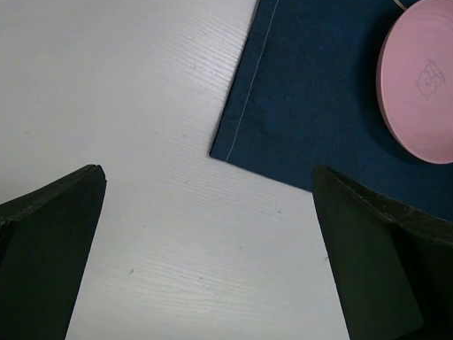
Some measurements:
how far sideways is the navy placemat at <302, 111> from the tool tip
Estimate: 10 centimeters right.
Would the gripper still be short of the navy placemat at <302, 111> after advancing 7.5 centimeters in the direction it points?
Yes.
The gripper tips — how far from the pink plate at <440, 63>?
That's about 41 centimeters.
